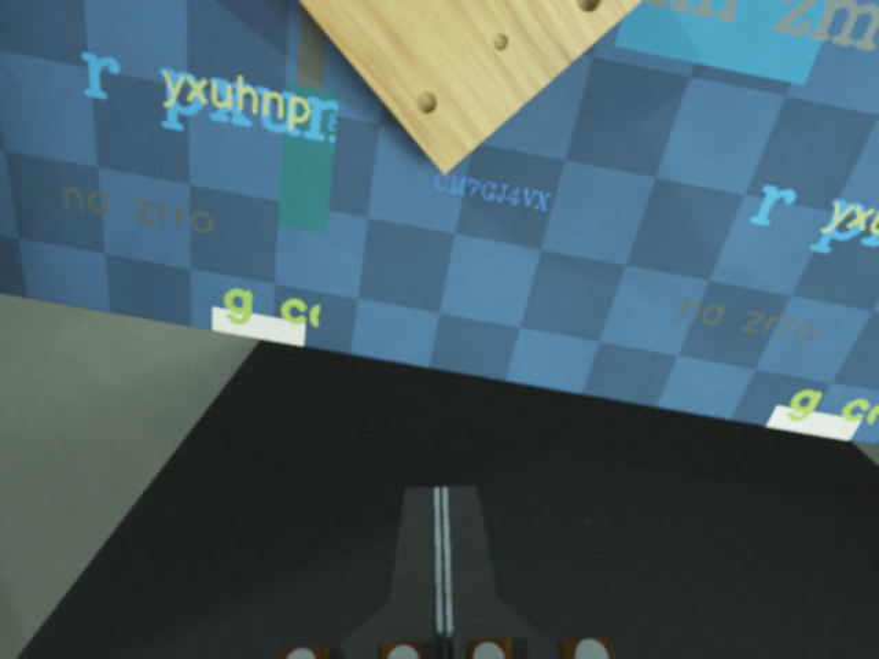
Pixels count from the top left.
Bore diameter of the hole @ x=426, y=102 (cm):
0.9
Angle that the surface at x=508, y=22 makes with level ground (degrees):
0
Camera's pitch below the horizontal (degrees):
65
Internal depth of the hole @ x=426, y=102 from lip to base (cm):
0.7
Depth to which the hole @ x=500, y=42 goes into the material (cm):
0.4
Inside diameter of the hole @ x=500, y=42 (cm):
0.6
